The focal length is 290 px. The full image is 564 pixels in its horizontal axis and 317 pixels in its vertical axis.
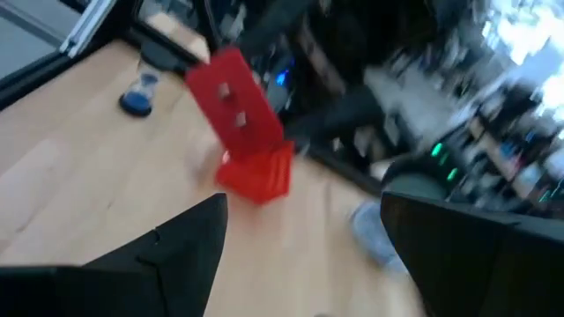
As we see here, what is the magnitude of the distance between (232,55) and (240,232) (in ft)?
1.045

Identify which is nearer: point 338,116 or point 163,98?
point 338,116

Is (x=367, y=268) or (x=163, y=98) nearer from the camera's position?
(x=163, y=98)

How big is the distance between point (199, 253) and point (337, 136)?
0.142 meters

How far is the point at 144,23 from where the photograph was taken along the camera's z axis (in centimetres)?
53.3

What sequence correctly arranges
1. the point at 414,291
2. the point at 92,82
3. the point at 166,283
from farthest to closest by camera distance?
the point at 414,291 > the point at 92,82 > the point at 166,283

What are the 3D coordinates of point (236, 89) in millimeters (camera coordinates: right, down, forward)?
(-20, -30, 126)

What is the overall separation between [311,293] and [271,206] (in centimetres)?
14.4

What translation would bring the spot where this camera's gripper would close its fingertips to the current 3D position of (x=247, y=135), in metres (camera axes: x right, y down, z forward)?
(-0.026, -0.029, 0.021)

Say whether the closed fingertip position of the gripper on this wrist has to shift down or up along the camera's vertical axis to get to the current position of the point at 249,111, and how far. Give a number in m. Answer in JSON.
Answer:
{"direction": "up", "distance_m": 0.039}

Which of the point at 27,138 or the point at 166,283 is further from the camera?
the point at 27,138

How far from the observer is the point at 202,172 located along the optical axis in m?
0.428

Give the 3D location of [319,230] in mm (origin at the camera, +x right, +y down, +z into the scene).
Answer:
(68, 130, 511)

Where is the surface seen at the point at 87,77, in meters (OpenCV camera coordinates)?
(-0.276, -0.114, 0.405)

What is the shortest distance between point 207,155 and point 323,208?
0.811ft

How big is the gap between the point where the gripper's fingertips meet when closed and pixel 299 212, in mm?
407

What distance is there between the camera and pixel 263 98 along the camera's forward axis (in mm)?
127

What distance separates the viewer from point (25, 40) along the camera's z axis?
1.316m

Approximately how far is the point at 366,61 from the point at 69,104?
1.209 feet

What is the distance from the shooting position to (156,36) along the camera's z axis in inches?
21.07

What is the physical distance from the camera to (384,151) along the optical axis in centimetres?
21.4

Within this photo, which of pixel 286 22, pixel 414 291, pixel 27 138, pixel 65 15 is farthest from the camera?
pixel 414 291

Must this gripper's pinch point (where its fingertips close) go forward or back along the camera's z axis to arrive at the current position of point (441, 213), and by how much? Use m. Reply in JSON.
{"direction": "back", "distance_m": 0.032}

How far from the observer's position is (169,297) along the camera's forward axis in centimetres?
6.4

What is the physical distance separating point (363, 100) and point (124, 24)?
1.596 ft

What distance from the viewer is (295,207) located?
1.677 feet

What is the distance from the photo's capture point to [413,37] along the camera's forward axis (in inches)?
6.93
